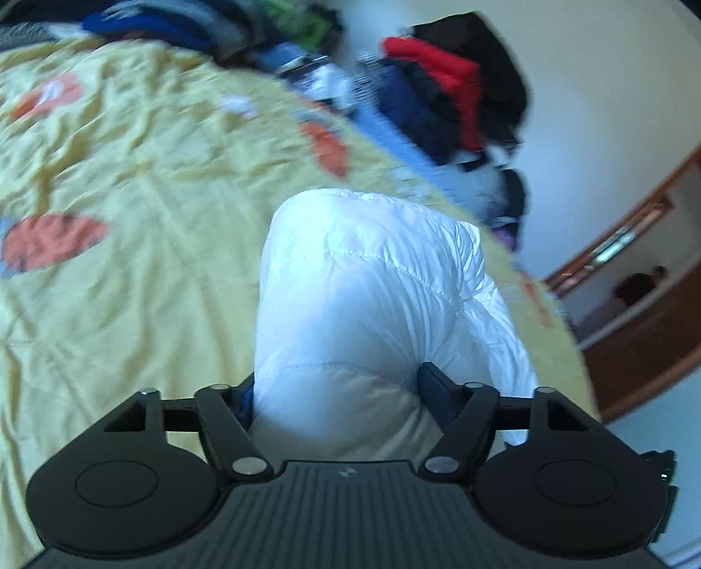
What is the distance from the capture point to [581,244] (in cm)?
176.3

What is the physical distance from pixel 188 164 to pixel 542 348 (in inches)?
25.91

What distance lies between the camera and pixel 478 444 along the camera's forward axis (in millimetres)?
67

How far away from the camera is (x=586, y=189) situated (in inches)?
62.97

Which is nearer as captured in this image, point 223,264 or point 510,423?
point 510,423

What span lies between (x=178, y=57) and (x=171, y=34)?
0.209ft

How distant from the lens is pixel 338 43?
190.7cm

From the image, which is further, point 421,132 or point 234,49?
point 421,132

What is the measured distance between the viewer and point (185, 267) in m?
0.20

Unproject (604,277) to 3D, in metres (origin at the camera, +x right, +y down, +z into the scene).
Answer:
(2.977, -0.158, 2.925)

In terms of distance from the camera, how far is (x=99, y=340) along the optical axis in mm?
142

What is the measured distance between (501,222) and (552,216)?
1.561ft

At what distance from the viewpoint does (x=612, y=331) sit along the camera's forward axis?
2.23 metres

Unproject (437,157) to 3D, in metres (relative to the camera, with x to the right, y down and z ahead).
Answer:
(0.434, -0.642, 1.449)

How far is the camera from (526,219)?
6.188 ft

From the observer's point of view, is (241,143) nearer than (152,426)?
No

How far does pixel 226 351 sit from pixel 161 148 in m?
0.20
